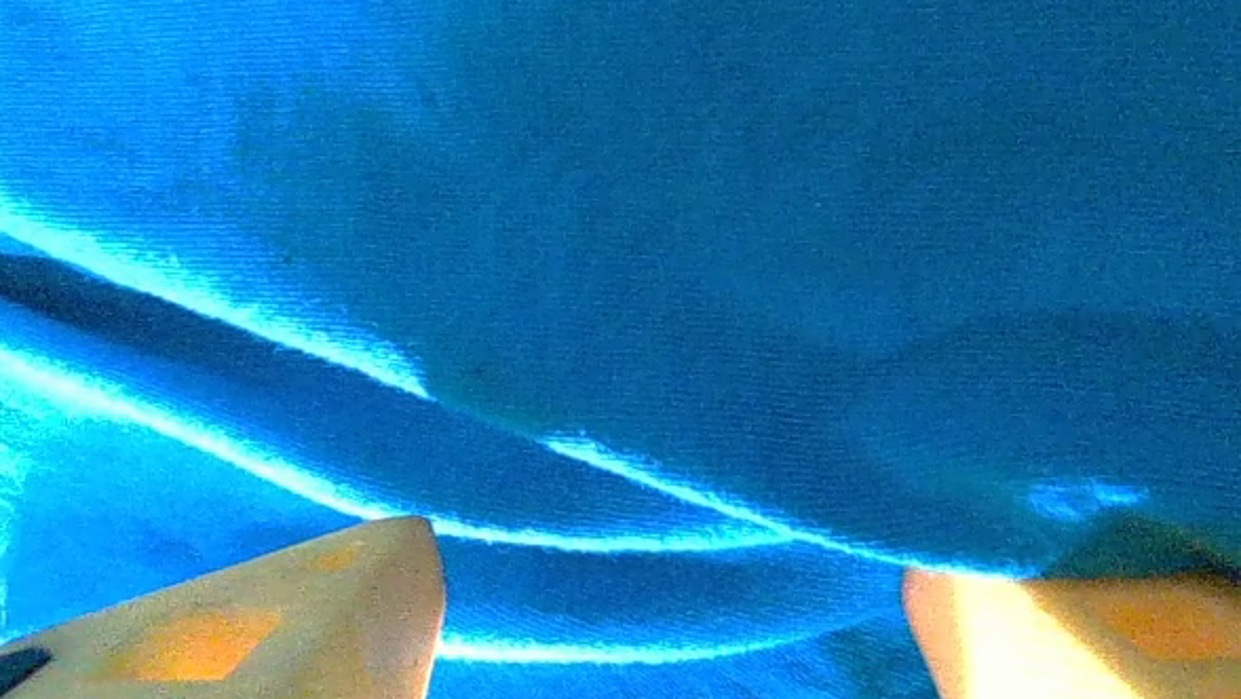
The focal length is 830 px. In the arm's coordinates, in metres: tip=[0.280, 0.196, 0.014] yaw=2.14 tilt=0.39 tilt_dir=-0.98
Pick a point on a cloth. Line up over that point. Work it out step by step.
Cloth: pixel (798, 150)
Going straight down, the gripper lands at: (692, 554)
Gap right in the picture ≈ 0.010 m
Gap up in the picture ≈ 0.048 m
Picture right, in the arm's axes = (cos(yaw), sin(yaw)) = (cos(2.14), sin(2.14)) = (-0.539, 0.842)
Picture up, in the arm's axes = (-sin(yaw), cos(yaw)) = (-0.842, -0.539)
Move = gap right × picture right + gap up × picture up = 0.010 × (-0.539, 0.842) + 0.048 × (-0.842, -0.539) = (-0.046, -0.017) m
New position = tip + move = (0.280, 0.196) + (-0.046, -0.017) = (0.234, 0.179) m
Distance to move = √((-0.046)² + (-0.017)²) = 0.049 m
Lined up before moving (within 0.02 m)? 0.049 ≥ 0.02, so no
